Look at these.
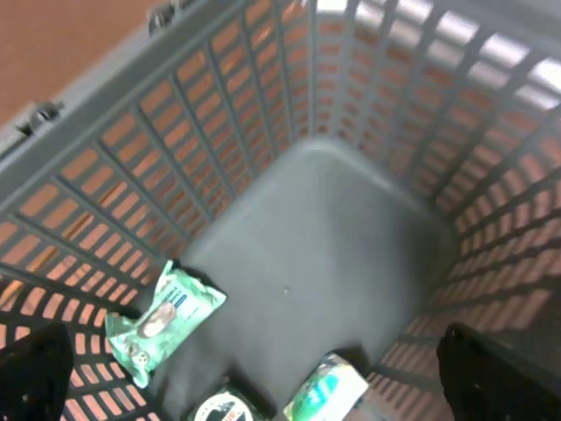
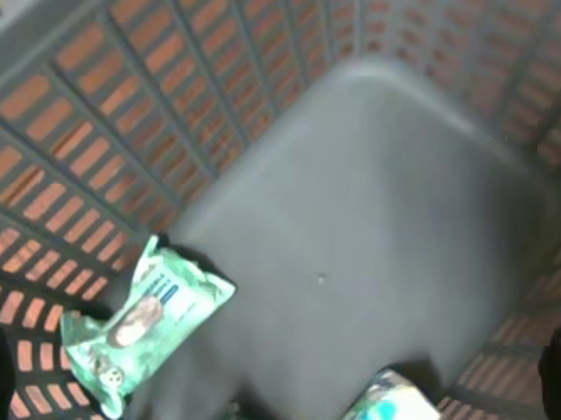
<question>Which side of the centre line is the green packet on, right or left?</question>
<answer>left</answer>
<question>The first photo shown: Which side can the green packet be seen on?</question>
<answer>left</answer>
